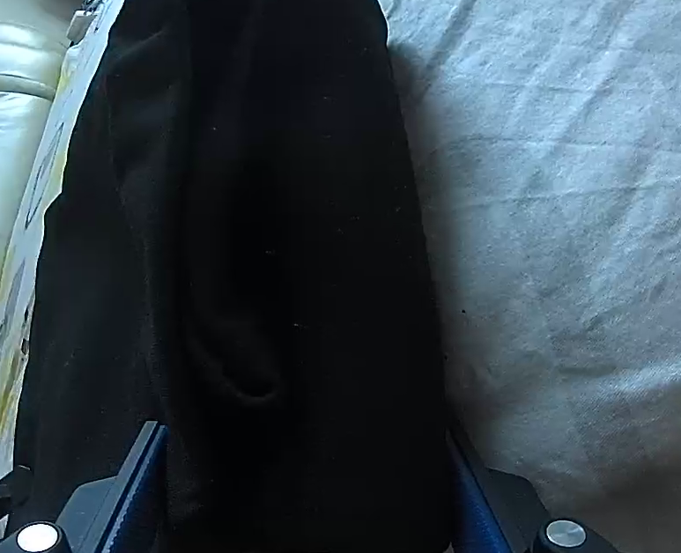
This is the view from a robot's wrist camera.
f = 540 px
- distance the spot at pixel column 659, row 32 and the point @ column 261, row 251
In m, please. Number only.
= 0.100
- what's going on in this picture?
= a gripper with two blue-padded jaws is over a piece of black clothing or cloth lying on a pale, wrinkled sheet.
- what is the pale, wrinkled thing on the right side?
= it looks like a bed sheet or some similar light fabric.
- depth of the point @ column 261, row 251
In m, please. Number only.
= 0.124
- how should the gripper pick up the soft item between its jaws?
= pinch a fold and lift gently
